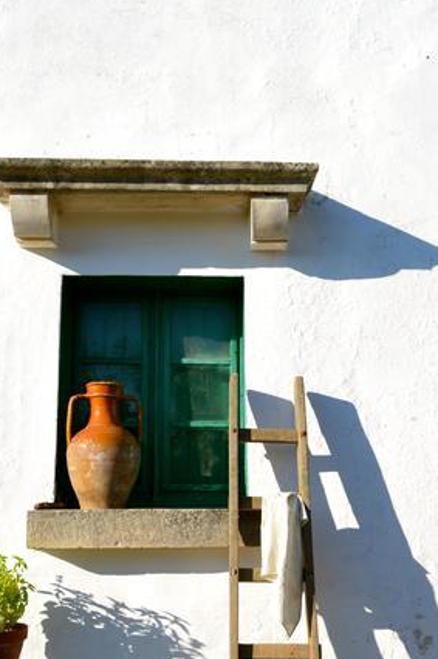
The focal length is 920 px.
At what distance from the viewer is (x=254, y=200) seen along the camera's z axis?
402 cm

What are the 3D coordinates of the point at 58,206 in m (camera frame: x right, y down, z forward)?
(-0.70, -0.53, 4.14)

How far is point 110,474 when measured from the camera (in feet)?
12.5

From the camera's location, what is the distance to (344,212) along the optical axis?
4234 mm

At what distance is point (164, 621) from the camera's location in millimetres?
3822

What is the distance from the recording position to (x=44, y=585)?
12.6 feet

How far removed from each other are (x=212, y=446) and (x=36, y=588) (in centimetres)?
98

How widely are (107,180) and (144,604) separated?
1.80 meters

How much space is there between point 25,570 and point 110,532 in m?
0.41

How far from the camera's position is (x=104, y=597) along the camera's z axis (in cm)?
384

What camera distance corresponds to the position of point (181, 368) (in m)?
4.24

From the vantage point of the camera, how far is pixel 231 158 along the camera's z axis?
14.0 ft

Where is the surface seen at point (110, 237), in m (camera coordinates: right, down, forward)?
(-0.48, -0.41, 4.21)

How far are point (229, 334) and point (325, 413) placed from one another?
1.95 feet

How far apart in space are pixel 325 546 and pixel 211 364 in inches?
38.6

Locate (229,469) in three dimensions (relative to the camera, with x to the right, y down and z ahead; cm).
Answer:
(4, 57, 375)

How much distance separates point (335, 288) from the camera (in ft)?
13.6

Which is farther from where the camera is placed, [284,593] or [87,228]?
[87,228]

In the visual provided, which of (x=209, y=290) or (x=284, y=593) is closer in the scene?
(x=284, y=593)

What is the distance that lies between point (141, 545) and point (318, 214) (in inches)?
65.8
